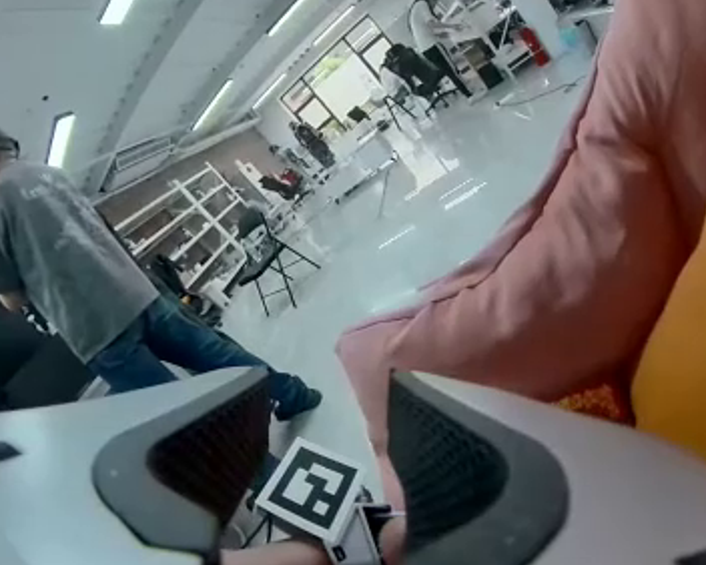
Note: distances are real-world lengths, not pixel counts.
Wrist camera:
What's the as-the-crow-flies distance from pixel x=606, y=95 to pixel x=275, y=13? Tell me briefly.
About 15.4 feet.

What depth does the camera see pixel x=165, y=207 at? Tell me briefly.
Roughly 13.5 feet.

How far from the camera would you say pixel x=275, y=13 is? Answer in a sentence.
The depth is 10.0 feet.

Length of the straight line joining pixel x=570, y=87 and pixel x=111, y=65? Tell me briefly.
Around 13.6 feet.

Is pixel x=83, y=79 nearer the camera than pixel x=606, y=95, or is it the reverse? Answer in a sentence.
Pixel x=606, y=95 is nearer.

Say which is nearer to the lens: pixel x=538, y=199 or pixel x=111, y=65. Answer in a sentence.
Pixel x=538, y=199 is closest.

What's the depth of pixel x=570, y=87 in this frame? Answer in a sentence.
Pixel x=570, y=87 sits about 5.3 feet away.

